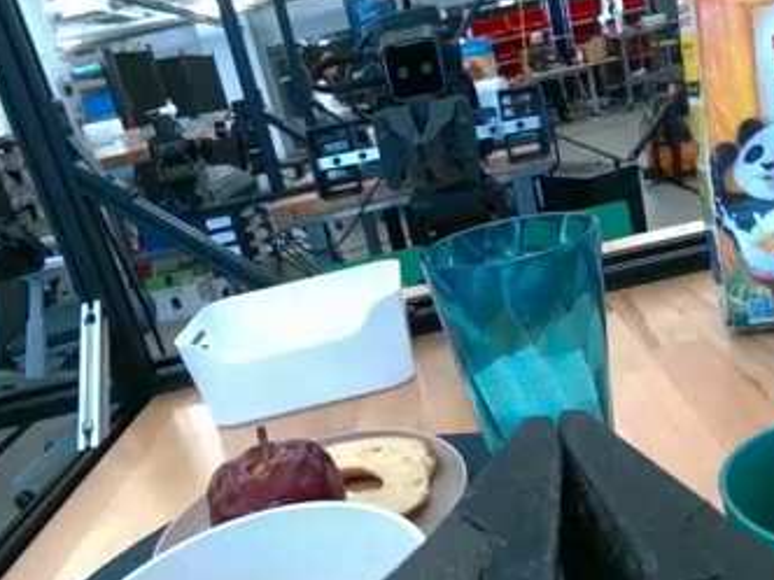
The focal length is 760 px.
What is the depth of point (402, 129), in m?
0.545
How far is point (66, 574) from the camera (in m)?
0.481
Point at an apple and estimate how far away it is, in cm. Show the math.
Location: (283, 471)
Endpoints: (211, 481), (330, 457)
Apparent size = √((330 - 211)² + (481 - 457)²) = 121 px
True size ≈ 5.8 cm
Depth = focal length × true size / apparent size = 760 × 5.8 / 121 = 36.4 cm
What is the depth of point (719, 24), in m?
0.515
